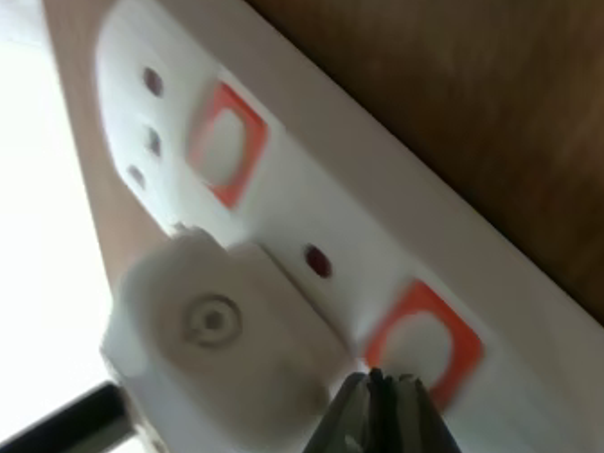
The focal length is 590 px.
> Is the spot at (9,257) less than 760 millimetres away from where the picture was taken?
Yes.
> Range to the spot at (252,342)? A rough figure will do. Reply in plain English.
The distance from the camera to the spot at (252,342) is 95 millimetres.
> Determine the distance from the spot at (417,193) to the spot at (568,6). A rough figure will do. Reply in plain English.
The direct distance between the spot at (417,193) and the spot at (568,6) works out to 40 millimetres.
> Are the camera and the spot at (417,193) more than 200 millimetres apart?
No.
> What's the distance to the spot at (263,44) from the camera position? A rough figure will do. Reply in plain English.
The camera depth at the spot at (263,44) is 118 millimetres.
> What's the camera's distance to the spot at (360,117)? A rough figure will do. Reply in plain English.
In camera coordinates, the spot at (360,117) has a depth of 109 millimetres.
